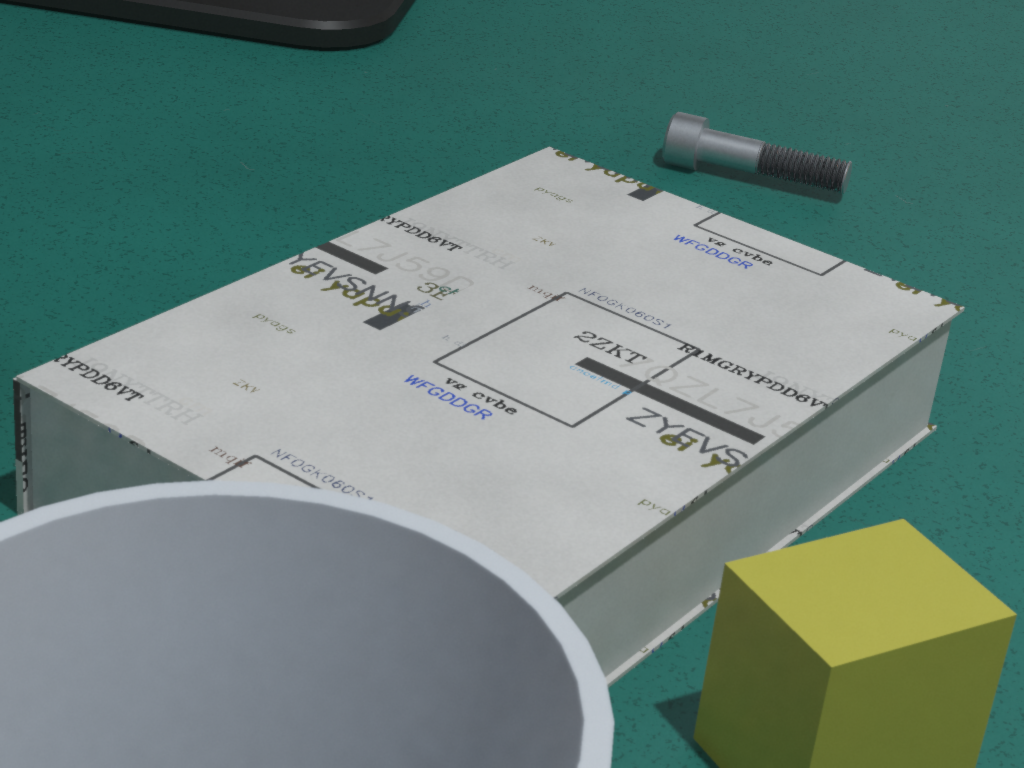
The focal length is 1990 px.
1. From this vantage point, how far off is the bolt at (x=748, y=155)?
57.1 cm.
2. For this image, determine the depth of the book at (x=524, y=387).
39.6 cm.
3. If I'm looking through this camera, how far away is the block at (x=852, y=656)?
31.8 cm.
